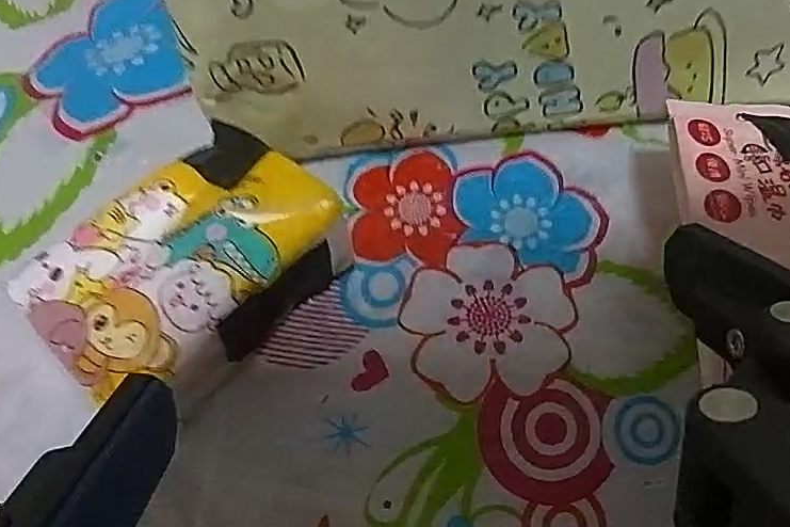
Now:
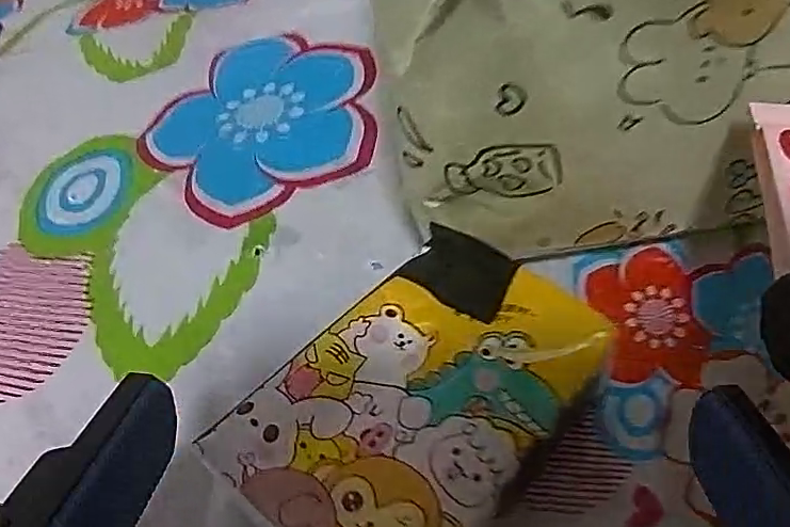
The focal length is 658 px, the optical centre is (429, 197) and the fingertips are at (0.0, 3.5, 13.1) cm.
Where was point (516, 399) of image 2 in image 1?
[238, 249]
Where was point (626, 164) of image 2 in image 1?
[363, 62]
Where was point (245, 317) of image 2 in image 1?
[77, 208]
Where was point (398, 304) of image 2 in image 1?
[171, 180]
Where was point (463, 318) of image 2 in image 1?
[213, 188]
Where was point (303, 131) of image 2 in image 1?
[153, 63]
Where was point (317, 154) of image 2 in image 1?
[159, 80]
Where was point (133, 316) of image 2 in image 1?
out of view
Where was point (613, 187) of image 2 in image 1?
[356, 84]
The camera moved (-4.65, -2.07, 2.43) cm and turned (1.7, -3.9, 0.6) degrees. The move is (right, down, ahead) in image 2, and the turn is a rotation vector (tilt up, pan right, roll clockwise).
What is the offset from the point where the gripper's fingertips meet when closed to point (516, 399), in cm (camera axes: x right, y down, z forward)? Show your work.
Same point in image 1: (238, 249)
Lens distortion: small
Without the rotation = (238, 249) rotated by (-1.7, 3.9, -0.6) degrees = (286, 269)
Parallax in x = 286 − 516 = -230 px
Pixels from centre = 286 − 429 = -143 px
Depth = (focal length × move right − pixels from centre × move ahead) ÷ parallax = (658 × (-4.65) − (-143) × 2.43) ÷ (-230) = (-3059.7 − (-347.49)) ÷ (-230) = -2712.21 ÷ (-230) = 11.8 cm
Right of the camera ≈ 1.6 cm
Down from the camera ≈ 3.8 cm
Offset = (right, down, depth) − fingertips = (1.6, 3.8, 11.8) − (0.0, 3.5, 13.1) = (1.6, 0.3, -1.3) cm
Between the fingers? yes
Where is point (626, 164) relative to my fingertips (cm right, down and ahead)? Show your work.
Same point in image 1: (363, 62)
Lens distortion: small
Without the rotation = (363, 62) rotated by (-1.7, 3.9, -0.6) degrees = (407, 83)
Parallax in x = 407 − 626 = -219 px
Pixels from centre = 407 − 429 = -22 px
Depth = (focal length × move right − pixels from centre × move ahead) ÷ parallax = (658 × (-4.65) − (-22) × 2.43) ÷ (-219) = (-3059.7 − (-53.46)) ÷ (-219) = -3006.24 ÷ (-219) = 13.7 cm
Right of the camera = (x − centre x) × depth ÷ focal length = (626 − 429) × 13.7 ÷ 658 = 4.1 cm
Down from the camera = (y − centre y) × depth ÷ focal length = (164 − 197) × 13.7 ÷ 658 = -0.7 cm
Offset = (right, down, depth) − fingertips = (4.1, -0.7, 13.7) − (0.0, 3.5, 13.1) = (4.1, -4.2, 0.6) cm
Between the fingers? no
